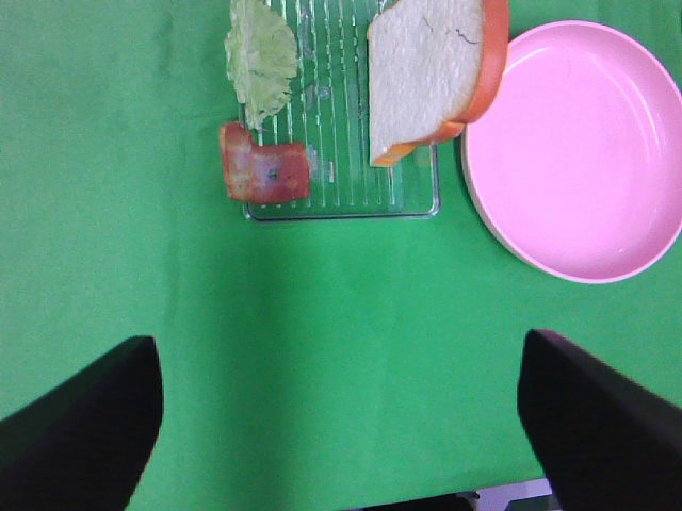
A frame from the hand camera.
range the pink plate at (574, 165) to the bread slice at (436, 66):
7.6 inches.
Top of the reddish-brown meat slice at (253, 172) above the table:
3.5 inches.
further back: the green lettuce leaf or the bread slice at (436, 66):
The green lettuce leaf.
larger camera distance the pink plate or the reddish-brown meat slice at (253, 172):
The pink plate.
